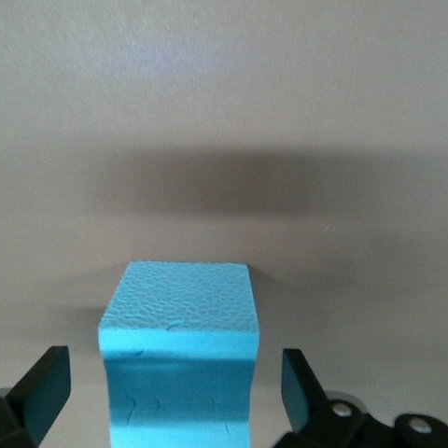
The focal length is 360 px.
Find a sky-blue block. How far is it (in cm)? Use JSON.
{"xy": [178, 329], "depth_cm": 13.7}
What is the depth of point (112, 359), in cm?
13.9
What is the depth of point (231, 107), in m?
0.165
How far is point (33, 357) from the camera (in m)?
0.210
